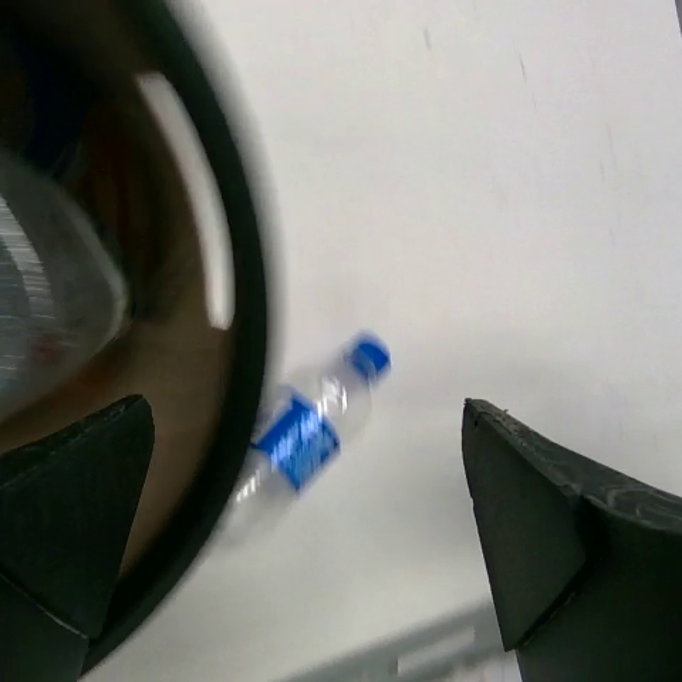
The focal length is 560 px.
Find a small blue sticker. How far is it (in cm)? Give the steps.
Location: (299, 441)
Edges: (273, 466), (321, 417)
Apparent size = √((321 - 273)² + (466 - 417)²) = 69 px
True size ≈ 4.1 cm
Depth = focal length × true size / apparent size = 560 × 4.1 / 69 = 33.3 cm
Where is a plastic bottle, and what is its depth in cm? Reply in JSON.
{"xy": [280, 475], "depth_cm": 32.7}
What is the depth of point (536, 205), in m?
0.518
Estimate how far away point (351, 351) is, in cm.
38.0
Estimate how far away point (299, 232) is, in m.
0.409
